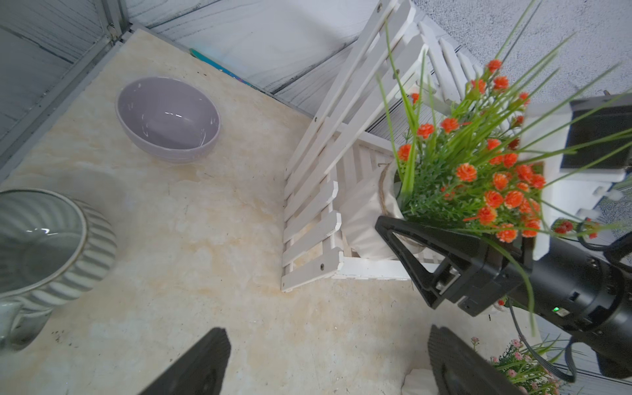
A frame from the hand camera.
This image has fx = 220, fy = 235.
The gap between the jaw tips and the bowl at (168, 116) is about 15 inches.
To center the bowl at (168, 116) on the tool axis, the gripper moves 9 inches to the left and 2 inches up.
